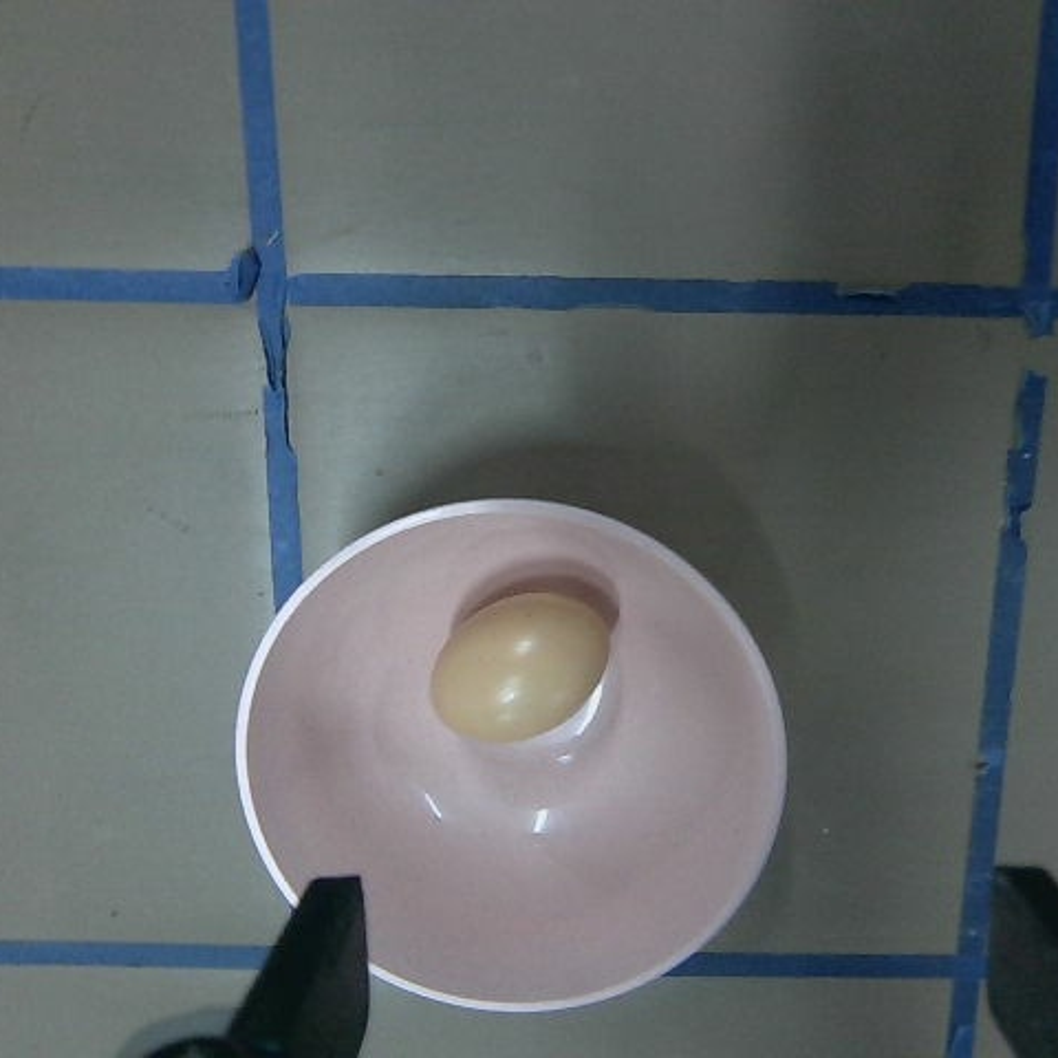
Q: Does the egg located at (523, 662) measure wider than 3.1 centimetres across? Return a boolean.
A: True
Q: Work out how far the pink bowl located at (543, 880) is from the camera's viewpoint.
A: The pink bowl located at (543, 880) sits 32.5 centimetres from the camera.
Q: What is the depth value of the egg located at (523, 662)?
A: In this image, the depth of the egg located at (523, 662) is roughly 30.3 centimetres.
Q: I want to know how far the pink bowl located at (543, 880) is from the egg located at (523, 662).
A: From the pink bowl located at (543, 880) to the egg located at (523, 662) it is 7.5 centimetres.
